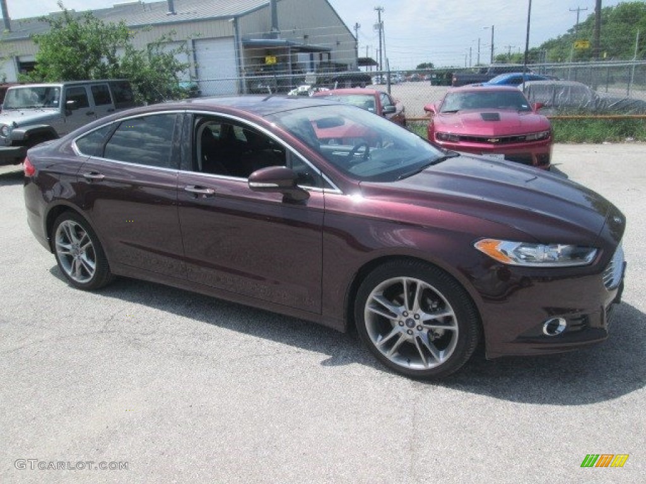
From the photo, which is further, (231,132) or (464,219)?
(231,132)

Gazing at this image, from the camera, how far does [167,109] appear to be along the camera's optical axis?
13.7 feet

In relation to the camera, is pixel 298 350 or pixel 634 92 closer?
pixel 298 350

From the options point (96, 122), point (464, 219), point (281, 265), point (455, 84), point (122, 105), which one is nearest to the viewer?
point (464, 219)

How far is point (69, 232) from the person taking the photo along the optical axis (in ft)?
15.7

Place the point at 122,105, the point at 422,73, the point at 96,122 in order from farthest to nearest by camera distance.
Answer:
the point at 422,73 → the point at 122,105 → the point at 96,122

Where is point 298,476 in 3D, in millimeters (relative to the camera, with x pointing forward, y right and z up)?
(2537, -114, -1073)

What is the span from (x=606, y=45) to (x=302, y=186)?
45865 mm

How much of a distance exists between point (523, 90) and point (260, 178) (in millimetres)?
12803

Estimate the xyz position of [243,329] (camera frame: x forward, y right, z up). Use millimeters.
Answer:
(4012, -573, -637)

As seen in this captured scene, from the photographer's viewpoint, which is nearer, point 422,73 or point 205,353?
point 205,353

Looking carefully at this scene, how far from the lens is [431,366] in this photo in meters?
3.20

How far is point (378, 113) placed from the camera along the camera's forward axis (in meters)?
9.67

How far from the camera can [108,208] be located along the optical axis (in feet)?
14.3

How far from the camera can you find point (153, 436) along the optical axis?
9.43 feet

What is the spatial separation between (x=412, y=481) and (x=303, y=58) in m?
39.9

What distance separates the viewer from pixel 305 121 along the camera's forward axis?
3844mm

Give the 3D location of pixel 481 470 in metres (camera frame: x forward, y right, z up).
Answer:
(2.51, 0.72, -1.04)

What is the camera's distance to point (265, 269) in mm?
3648

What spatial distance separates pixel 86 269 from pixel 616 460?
13.6ft

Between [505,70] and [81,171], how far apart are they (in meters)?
28.3

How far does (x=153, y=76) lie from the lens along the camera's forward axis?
55.1 ft

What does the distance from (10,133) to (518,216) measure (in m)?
10.4
